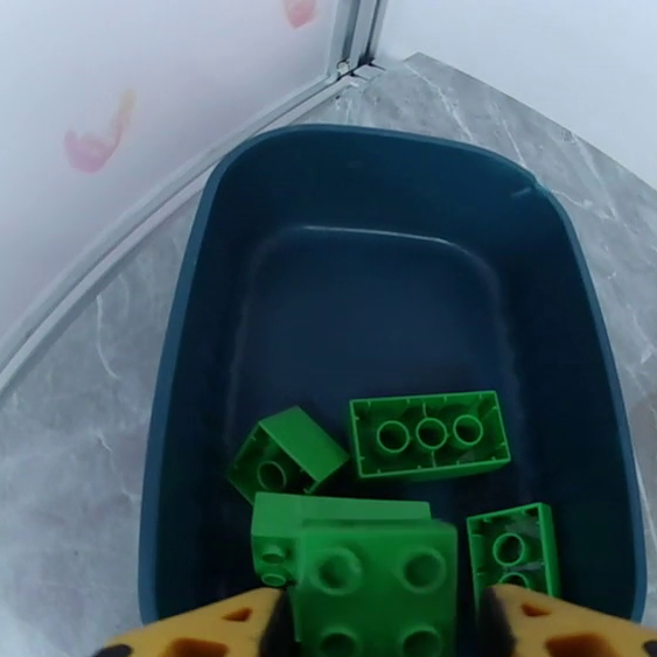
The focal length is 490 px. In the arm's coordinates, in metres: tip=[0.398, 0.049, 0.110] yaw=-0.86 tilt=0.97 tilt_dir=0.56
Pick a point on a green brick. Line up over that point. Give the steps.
Green brick: pixel (368, 584)
Going straight down, the gripper lands at: (401, 606)
Error right in the image ~ -0.010 m
Error up in the image ~ 0.004 m
Image right, in the arm's axes = (cos(yaw), sin(yaw)) = (cos(-0.86), sin(-0.86)) = (0.652, -0.758)
Image up, in the arm's axes = (-sin(yaw), cos(yaw)) = (0.758, 0.652)
Move = error right * image right + error up * image up = -0.010 * (0.652, -0.758) + 0.004 * (0.758, 0.652) = (-0.003, 0.010) m
New position = tip + move = (0.398, 0.049) + (-0.003, 0.010) = (0.395, 0.059) m
Length of the move = sqrt((-0.003)**2 + 0.010**2) = 0.010 m
Lined up already (within 0.02 m)? 0.010 < 0.02, so yes
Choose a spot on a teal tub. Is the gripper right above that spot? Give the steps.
Teal tub: pixel (404, 175)
Going straight down, the gripper lands at: (401, 606)
Error right in the image ~ 0.019 m
Error up in the image ~ 0.194 m
Image right, in the arm's axes = (cos(yaw), sin(yaw)) = (cos(-0.86), sin(-0.86)) = (0.652, -0.758)
Image up, in the arm's axes = (-sin(yaw), cos(yaw)) = (0.758, 0.652)
Move = error right * image right + error up * image up = 0.019 * (0.652, -0.758) + 0.194 * (0.758, 0.652) = (0.159, 0.112) m
New position = tip + move = (0.398, 0.049) + (0.159, 0.112) = (0.557, 0.161) m
Length of the move = sqrt(0.159**2 + 0.112**2) = 0.194 m
Lined up (within 0.02 m)? 0.194 >= 0.02, so no
